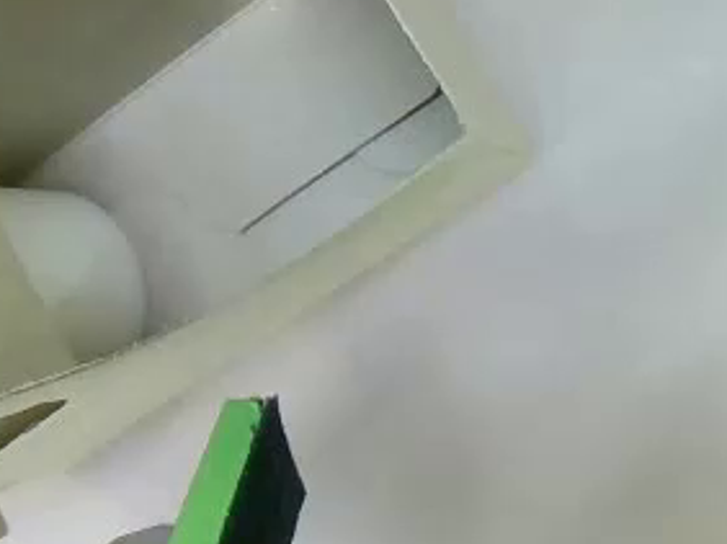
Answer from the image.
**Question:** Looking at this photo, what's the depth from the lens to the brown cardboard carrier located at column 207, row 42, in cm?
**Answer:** 27.2 centimeters

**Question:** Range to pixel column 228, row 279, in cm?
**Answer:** 27.3 centimeters

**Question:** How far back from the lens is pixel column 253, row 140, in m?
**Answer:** 0.268 meters

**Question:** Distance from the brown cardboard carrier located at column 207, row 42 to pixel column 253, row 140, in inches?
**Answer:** 1.3 inches

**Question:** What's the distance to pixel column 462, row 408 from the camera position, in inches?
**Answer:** 9.9 inches

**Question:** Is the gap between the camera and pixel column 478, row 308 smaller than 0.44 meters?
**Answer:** Yes

